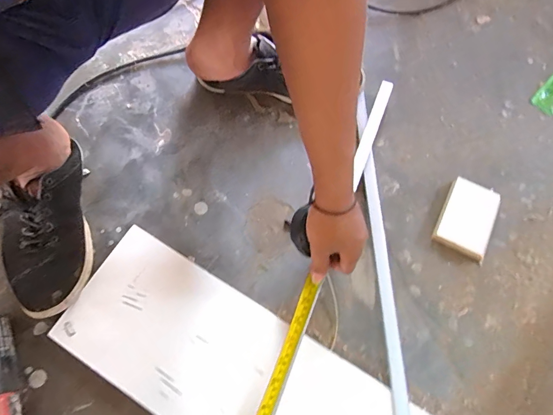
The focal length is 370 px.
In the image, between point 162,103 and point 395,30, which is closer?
point 162,103

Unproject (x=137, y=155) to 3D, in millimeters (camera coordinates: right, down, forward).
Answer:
(-216, -81, 562)

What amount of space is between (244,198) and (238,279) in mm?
120

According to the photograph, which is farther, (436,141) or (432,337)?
(436,141)

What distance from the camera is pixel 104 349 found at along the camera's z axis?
451 mm

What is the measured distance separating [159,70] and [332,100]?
40.6 cm

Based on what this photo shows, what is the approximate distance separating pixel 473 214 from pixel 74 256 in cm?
54.6

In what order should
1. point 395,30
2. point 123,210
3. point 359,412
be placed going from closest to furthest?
point 359,412
point 123,210
point 395,30

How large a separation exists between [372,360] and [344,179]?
0.25 metres

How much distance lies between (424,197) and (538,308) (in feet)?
0.68

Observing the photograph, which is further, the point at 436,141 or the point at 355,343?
the point at 436,141

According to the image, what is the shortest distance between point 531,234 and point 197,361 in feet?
1.61

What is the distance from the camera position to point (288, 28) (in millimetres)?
296

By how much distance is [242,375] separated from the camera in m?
0.44

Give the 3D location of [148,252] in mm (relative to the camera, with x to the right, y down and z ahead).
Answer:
(-174, 61, 492)

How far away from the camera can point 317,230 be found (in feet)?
1.36

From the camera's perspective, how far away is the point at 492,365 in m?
0.47

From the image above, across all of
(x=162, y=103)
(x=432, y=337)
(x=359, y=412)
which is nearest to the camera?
(x=359, y=412)

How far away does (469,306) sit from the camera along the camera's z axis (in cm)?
49.4

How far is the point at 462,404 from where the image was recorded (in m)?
0.46

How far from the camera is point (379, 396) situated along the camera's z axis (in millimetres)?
439

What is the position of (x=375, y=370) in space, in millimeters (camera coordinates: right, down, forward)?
(126, 207, 466)

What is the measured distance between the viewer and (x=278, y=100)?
602 mm
